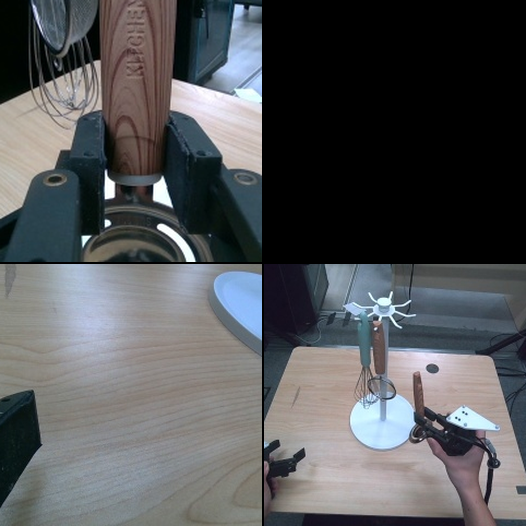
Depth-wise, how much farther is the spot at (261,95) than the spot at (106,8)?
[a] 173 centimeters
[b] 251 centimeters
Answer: [a]
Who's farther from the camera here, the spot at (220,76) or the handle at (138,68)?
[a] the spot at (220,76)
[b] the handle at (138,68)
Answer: [a]
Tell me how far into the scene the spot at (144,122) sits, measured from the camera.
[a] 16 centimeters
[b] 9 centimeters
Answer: [b]
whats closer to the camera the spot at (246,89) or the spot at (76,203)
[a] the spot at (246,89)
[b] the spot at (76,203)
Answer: [b]
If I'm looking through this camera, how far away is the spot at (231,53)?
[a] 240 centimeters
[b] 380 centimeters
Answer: [a]
